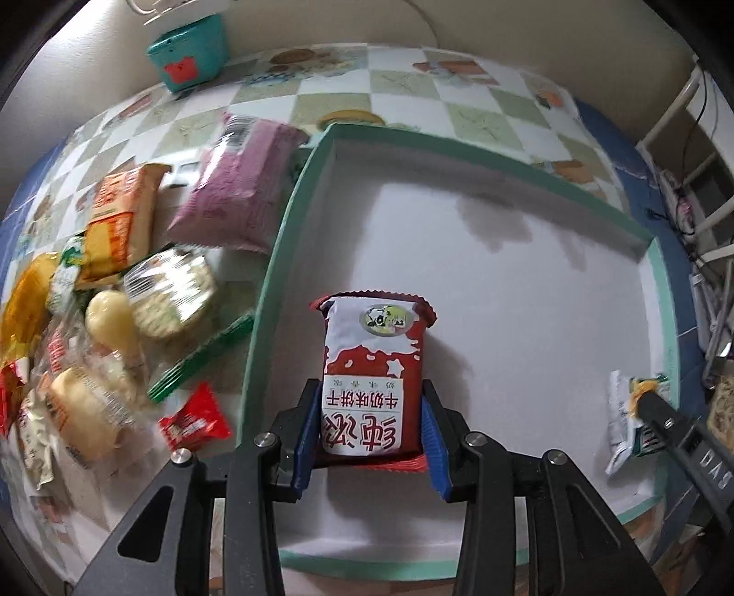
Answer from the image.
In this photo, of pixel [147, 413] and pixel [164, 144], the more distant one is pixel [164, 144].
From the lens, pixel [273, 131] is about 13.2cm away.
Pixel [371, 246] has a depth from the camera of 14.9cm.
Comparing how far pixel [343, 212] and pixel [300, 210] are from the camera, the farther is pixel [343, 212].
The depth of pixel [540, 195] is 15.2cm.
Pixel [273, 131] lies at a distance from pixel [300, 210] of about 5.9cm.
